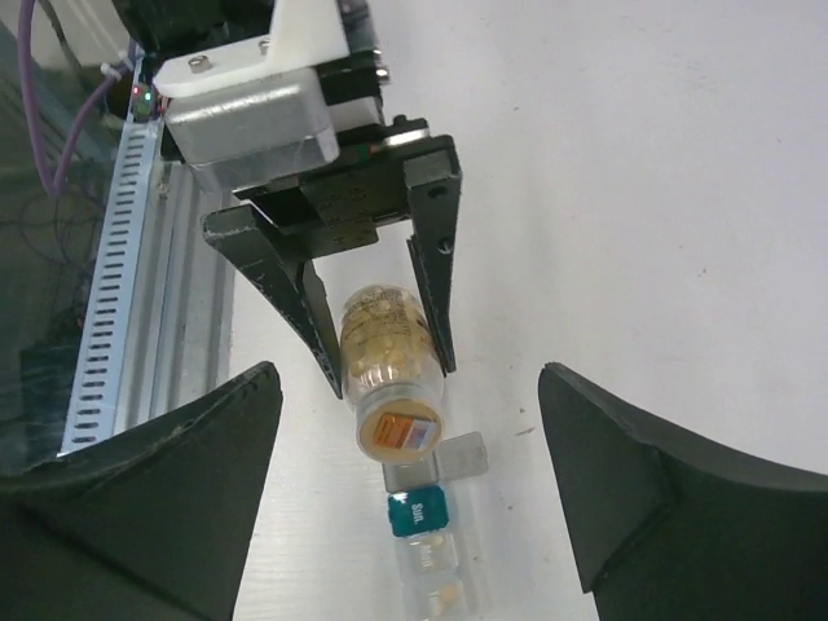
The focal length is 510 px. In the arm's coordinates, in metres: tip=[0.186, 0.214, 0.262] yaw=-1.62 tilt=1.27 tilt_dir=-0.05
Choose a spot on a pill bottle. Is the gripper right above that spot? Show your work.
Pill bottle: pixel (392, 371)
Where the gripper would land: (414, 419)
Offset right in the picture ~ -0.010 m
Offset up in the picture ~ 0.023 m
Picture right, in the arm's axes = (cos(yaw), sin(yaw)) = (cos(-1.62), sin(-1.62)) = (-0.049, -0.999)
Picture up, in the arm's axes = (-sin(yaw), cos(yaw)) = (0.999, -0.049)
Move = offset right * picture right + offset up * picture up = -0.010 * (-0.049, -0.999) + 0.023 * (0.999, -0.049) = (0.023, 0.009) m
New position = tip + move = (0.186, 0.214) + (0.023, 0.009) = (0.209, 0.223) m
Distance to move = sqrt(0.023**2 + 0.009**2) = 0.025 m
Lined up (within 0.02 m)? 0.025 >= 0.02, so no
